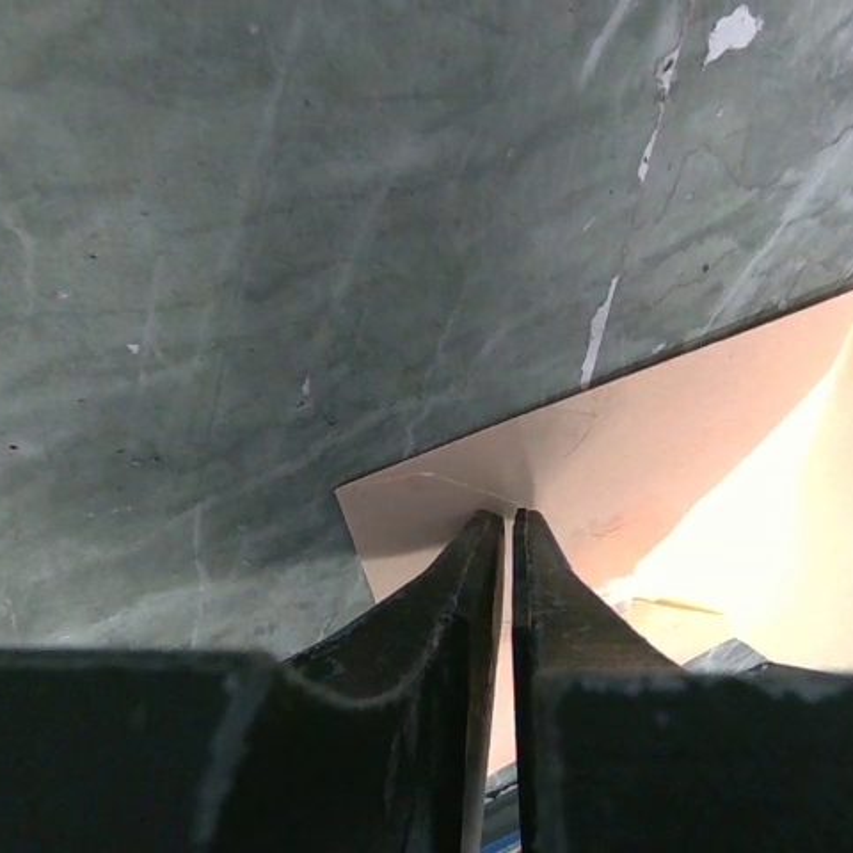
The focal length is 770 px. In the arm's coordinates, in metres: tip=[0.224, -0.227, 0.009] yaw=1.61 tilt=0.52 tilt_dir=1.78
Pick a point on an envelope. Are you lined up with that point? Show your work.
Envelope: at (740, 484)
Going straight down, the gripper lands at: (498, 511)
Error right in the picture ≈ 0.064 m
Error up in the picture ≈ -0.026 m (as if seen from straight overhead; perspective puts the point's pixel above the landing spot)
Picture right, in the arm's axes = (cos(yaw), sin(yaw)) = (cos(1.61), sin(1.61)) = (-0.039, 0.999)
Picture up, in the arm's axes = (-sin(yaw), cos(yaw)) = (-0.999, -0.039)
Move = error right · picture right + error up · picture up = 0.064 · (-0.039, 0.999) + (-0.026) · (-0.999, -0.039) = (0.023, 0.065) m
Goal = tip + move = (0.224, -0.227) + (0.023, 0.065) = (0.247, -0.162) m
Distance to move = √(0.023² + 0.065²) = 0.069 m
Lined up (within 0.02 m)? 0.069 ≥ 0.02, so no
